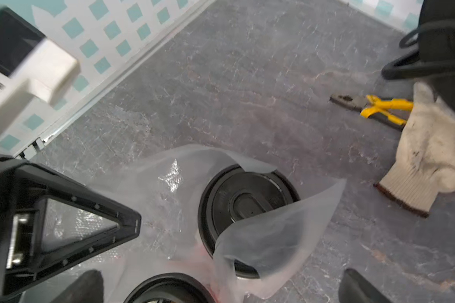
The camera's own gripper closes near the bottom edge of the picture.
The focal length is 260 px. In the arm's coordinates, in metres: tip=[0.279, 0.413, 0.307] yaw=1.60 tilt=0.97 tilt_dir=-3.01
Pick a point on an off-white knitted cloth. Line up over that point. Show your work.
Off-white knitted cloth: at (428, 171)
Going straight down, the gripper lands at: (254, 294)
Offset right in the picture ≈ 0.252 m
Offset up in the picture ≈ 0.144 m
Picture right, in the arm's axes = (cos(yaw), sin(yaw)) = (cos(1.60), sin(1.60)) = (-0.029, 1.000)
Picture up, in the arm's axes = (-sin(yaw), cos(yaw)) = (-1.000, -0.029)
Move = offset right × picture right + offset up × picture up = 0.252 × (-0.029, 1.000) + 0.144 × (-1.000, -0.029) = (-0.151, 0.248) m
New position = tip + move = (0.279, 0.413) + (-0.151, 0.248) = (0.128, 0.661) m
Distance to move = √((-0.151)² + 0.248²) = 0.290 m
Lined up to begin with (within 0.02 m)? 0.290 ≥ 0.02, so no
